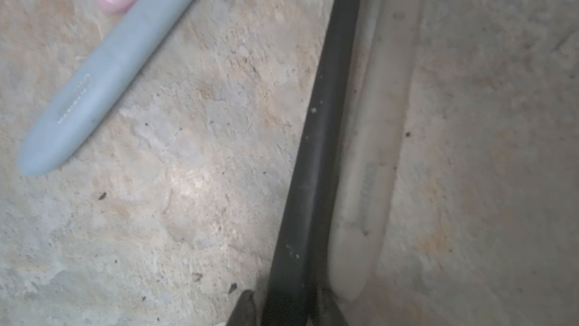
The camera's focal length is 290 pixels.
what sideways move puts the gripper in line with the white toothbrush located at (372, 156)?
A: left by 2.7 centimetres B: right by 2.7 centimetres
B
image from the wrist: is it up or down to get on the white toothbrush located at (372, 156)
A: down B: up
B
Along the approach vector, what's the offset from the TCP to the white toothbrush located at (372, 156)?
1.8 centimetres.
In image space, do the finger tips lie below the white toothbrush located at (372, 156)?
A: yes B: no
A
